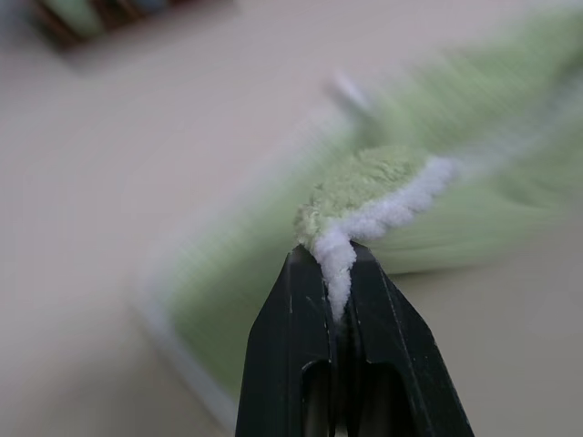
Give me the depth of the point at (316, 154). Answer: 239 mm
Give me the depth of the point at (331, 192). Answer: 91 mm
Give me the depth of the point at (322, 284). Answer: 70 mm
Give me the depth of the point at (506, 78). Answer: 248 mm
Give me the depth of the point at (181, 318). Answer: 173 mm
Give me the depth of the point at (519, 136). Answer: 216 mm
